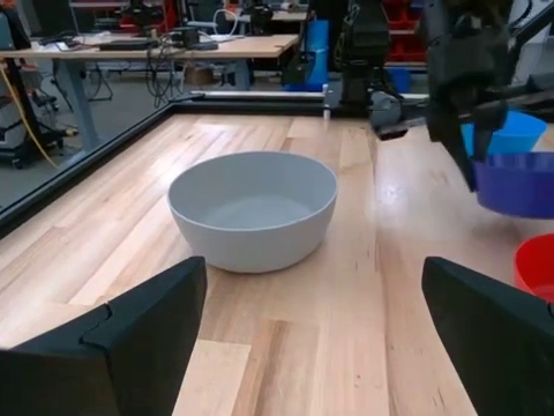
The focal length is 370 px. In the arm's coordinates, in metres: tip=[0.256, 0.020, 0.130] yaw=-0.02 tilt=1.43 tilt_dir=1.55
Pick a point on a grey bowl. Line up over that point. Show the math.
Grey bowl: at (253, 208)
Going straight down, the gripper lands: below the image
Error right in the image ≈ -0.046 m
Error up in the image ≈ 0.286 m
Image right, in the arm's axes = (cos(yaw), sin(yaw)) = (cos(-0.02), sin(-0.02)) = (1.000, -0.020)
Image up, in the arm's axes = (-sin(yaw), cos(yaw)) = (0.020, 1.000)
Move = error right × image right + error up × image up = -0.046 × (1.000, -0.020) + 0.286 × (0.020, 1.000) = (-0.040, 0.287) m
Target = tip + move = (0.256, 0.020) + (-0.040, 0.287) = (0.216, 0.307) m
Distance to move = √((-0.040)² + 0.287²) = 0.290 m
Already lined up (within 0.02 m)? 0.290 ≥ 0.02, so no
